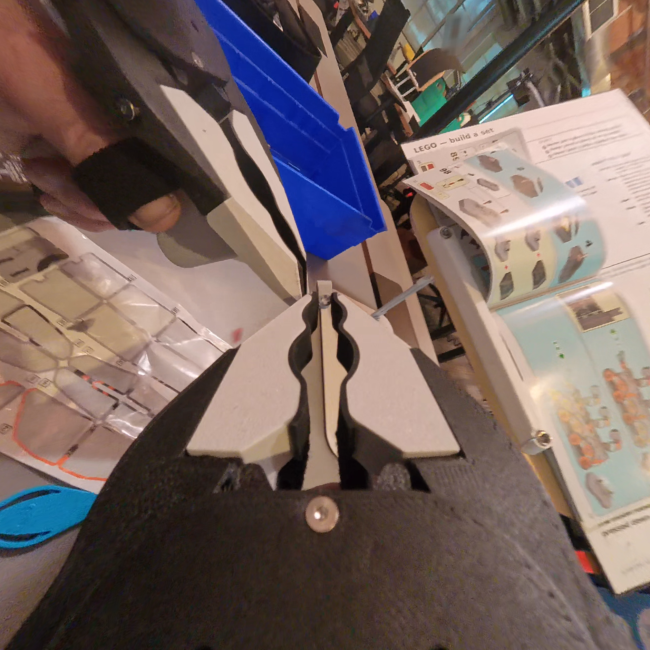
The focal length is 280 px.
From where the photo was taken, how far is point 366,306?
452 mm

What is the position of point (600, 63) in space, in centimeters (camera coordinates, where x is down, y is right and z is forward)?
(-399.1, 420.2, 419.5)

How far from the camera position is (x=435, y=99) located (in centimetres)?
247.7

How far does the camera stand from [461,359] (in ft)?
9.39

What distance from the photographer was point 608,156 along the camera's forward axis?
0.997 ft

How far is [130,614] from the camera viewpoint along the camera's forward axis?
1.54 inches

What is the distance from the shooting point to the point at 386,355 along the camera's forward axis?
92 mm

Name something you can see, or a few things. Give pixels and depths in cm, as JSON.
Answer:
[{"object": "blue bin", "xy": [309, 163], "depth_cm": 47.6}, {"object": "sticker sheet", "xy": [84, 332], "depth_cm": 19.0}]

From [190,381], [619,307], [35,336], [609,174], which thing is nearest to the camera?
[35,336]

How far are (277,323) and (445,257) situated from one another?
0.702 ft

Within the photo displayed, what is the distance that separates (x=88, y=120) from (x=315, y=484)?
291 mm

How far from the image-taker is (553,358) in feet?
0.78

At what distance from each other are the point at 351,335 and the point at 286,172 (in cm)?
22.5

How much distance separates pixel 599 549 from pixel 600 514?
0.081ft

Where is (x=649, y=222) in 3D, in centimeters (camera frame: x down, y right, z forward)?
(-10.5, 33.2, 28.2)

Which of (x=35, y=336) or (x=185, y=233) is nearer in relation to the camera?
(x=185, y=233)

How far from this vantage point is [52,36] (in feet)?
0.29

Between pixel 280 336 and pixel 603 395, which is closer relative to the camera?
pixel 280 336
